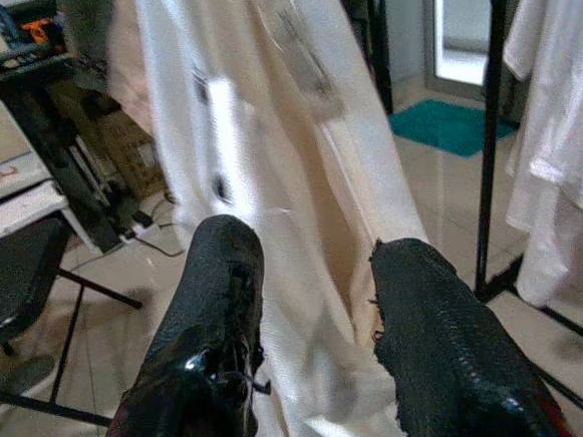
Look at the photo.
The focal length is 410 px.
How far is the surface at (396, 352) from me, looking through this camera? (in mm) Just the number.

78

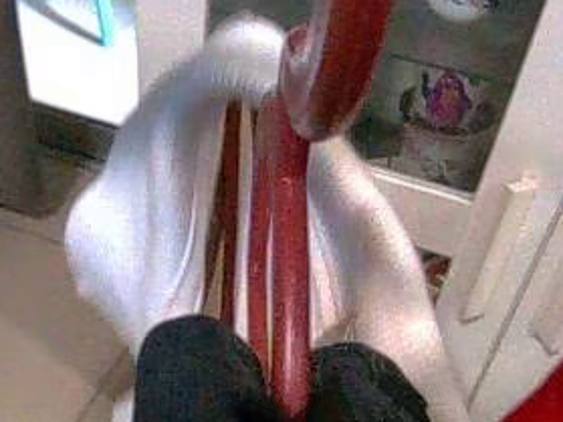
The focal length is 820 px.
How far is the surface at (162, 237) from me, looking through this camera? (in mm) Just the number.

152

